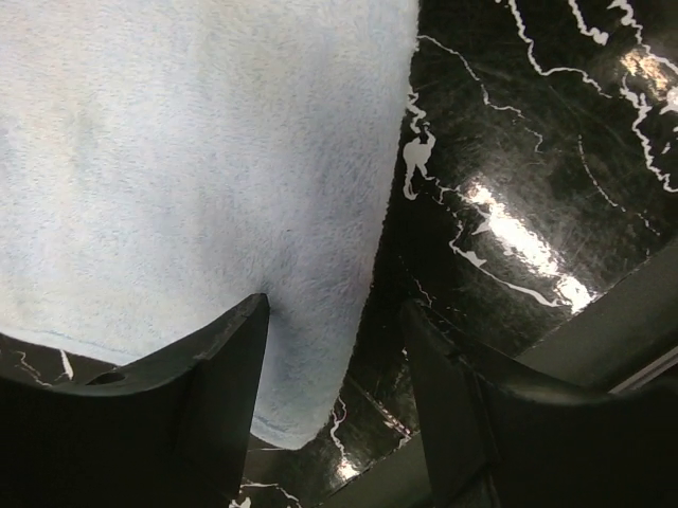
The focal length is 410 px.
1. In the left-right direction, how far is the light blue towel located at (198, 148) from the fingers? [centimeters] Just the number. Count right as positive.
-4.7
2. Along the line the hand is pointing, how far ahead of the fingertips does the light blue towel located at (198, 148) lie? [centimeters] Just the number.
3.9
